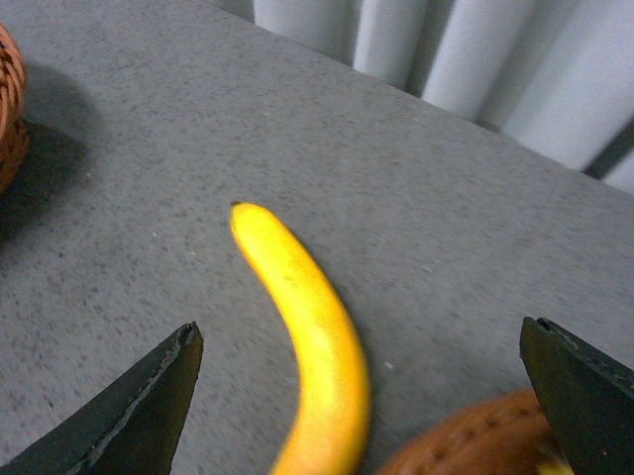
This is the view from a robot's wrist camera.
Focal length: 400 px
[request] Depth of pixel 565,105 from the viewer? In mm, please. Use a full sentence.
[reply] Pixel 565,105 has a depth from the camera of 314 mm.
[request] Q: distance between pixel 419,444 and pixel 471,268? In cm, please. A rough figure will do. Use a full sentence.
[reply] Measured point to point, pixel 419,444 and pixel 471,268 are 15 cm apart.
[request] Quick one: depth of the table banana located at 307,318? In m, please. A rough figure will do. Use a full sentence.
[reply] The table banana located at 307,318 sits 0.22 m from the camera.
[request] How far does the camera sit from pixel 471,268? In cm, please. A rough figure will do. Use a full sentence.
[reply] In camera coordinates, pixel 471,268 has a depth of 28 cm.
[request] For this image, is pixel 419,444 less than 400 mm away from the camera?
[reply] Yes
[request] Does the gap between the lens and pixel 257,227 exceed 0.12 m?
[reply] Yes
